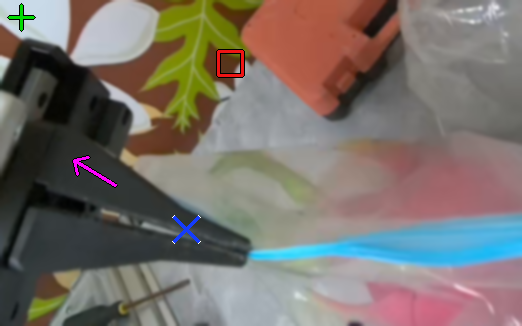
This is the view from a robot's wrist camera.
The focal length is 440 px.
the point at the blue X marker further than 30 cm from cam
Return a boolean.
False
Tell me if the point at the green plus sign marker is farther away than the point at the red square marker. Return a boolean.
False
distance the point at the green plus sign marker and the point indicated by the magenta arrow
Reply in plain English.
Straight line: 40.5 cm.
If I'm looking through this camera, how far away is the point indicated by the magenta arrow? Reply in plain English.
Around 15.6 cm.
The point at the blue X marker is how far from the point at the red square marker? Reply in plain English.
Approximately 51.6 cm.
